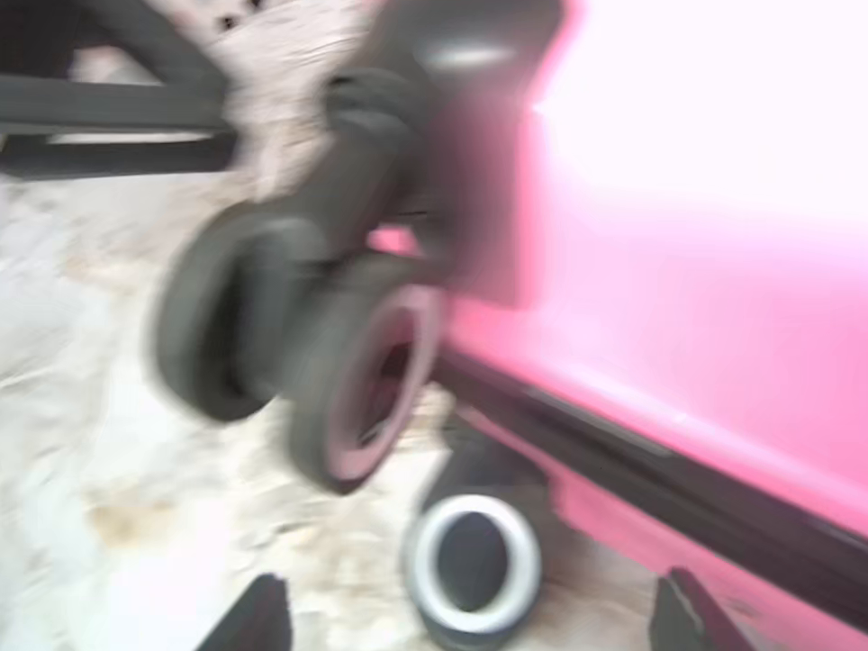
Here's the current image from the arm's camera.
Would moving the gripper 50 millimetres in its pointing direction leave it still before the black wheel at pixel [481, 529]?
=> Yes.
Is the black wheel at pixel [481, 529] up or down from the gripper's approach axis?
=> Down.
